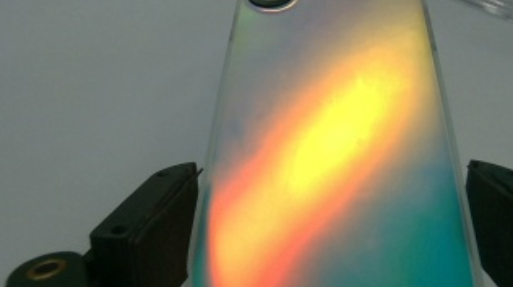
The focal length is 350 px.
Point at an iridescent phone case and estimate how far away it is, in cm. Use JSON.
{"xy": [333, 250], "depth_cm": 8.1}
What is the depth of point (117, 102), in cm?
20.1
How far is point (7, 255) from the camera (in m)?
0.14
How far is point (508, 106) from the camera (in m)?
0.20
